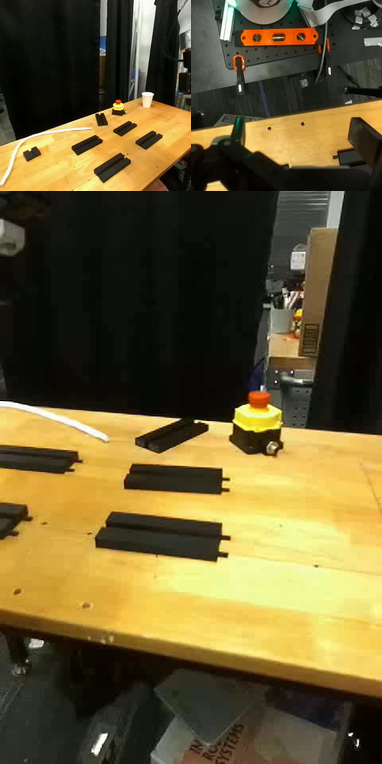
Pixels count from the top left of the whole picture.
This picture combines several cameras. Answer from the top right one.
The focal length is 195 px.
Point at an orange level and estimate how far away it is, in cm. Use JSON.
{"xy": [267, 37], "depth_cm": 50.8}
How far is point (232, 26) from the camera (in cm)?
51.3
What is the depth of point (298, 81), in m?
1.513
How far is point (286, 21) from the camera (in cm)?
51.0
